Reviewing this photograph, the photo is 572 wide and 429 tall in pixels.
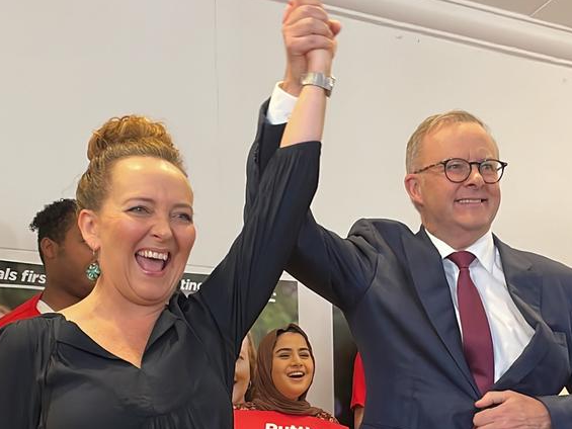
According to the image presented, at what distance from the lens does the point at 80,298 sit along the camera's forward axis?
2.55 meters

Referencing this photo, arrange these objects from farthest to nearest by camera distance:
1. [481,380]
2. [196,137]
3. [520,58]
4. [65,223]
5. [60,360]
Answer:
1. [520,58]
2. [196,137]
3. [65,223]
4. [481,380]
5. [60,360]

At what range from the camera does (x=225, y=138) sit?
3.19 meters

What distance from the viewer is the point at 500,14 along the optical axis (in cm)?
388

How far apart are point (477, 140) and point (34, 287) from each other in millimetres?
1647

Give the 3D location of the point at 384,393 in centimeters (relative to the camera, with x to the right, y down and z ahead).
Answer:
(20, 36, 161)

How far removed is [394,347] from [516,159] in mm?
2421

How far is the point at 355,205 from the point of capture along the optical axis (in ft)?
11.1

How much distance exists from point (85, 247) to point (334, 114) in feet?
4.48

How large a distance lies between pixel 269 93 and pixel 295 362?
116cm

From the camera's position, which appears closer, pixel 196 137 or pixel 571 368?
pixel 571 368

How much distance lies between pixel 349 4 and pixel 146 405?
8.98 feet

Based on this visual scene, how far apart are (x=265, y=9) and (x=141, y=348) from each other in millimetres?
2425

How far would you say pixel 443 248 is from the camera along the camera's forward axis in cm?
179

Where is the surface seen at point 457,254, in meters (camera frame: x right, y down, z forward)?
(0.38, 0.09, 1.76)

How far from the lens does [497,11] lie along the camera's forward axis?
3.87 metres

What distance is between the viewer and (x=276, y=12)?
135 inches

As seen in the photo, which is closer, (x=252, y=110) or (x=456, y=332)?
(x=456, y=332)

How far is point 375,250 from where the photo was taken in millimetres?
1751

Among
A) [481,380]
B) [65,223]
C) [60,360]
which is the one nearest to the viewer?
[60,360]

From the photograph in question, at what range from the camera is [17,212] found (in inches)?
110

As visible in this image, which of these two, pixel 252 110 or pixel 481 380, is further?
pixel 252 110

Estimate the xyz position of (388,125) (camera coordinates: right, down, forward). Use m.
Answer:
(0.45, -0.39, 3.56)
